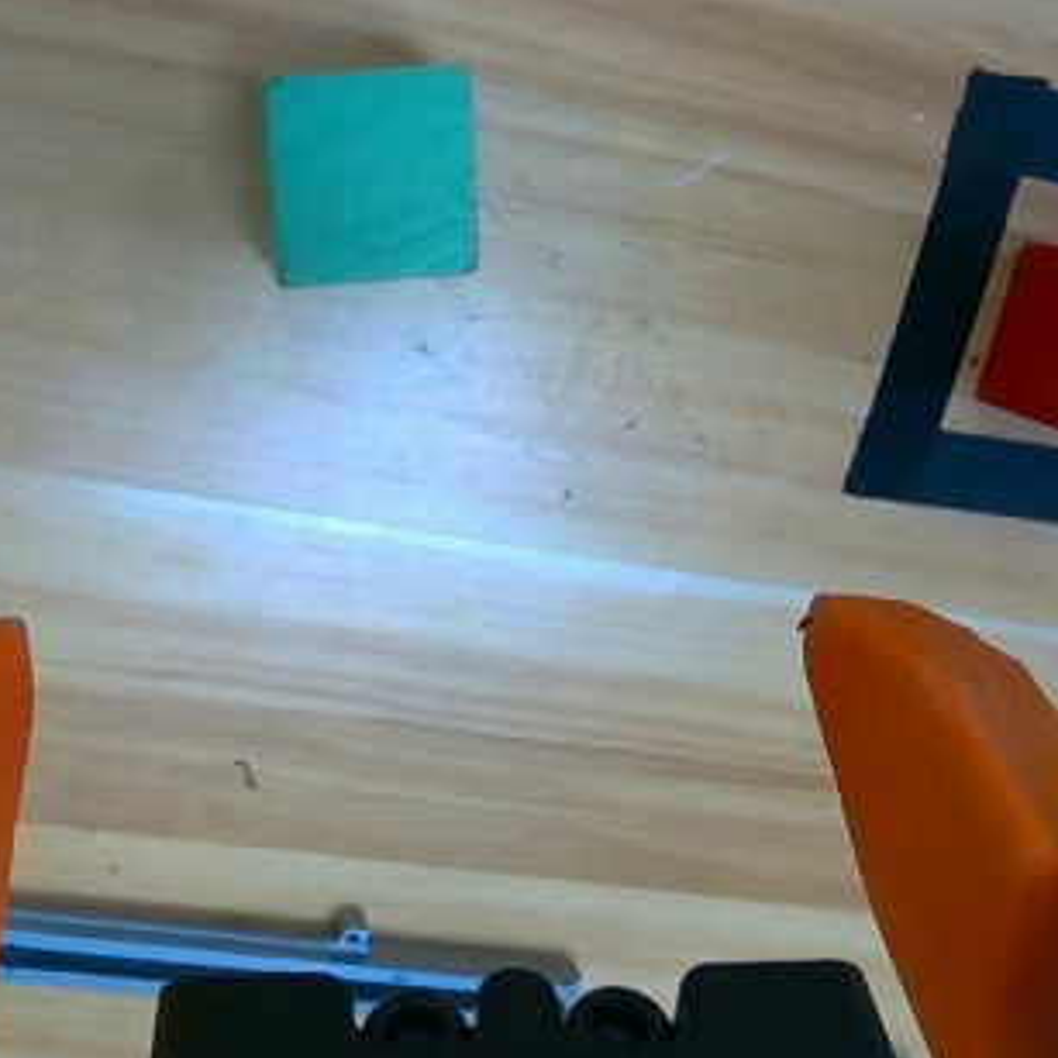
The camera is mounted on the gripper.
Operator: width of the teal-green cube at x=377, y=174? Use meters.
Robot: Approximately 0.041 meters.
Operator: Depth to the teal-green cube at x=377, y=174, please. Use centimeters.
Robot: The camera is 26.5 centimeters from the teal-green cube at x=377, y=174.
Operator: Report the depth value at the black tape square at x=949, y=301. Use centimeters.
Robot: 32.9 centimeters, roughly.
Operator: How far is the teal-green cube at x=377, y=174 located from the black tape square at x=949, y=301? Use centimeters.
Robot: Around 15.6 centimeters, point to point.
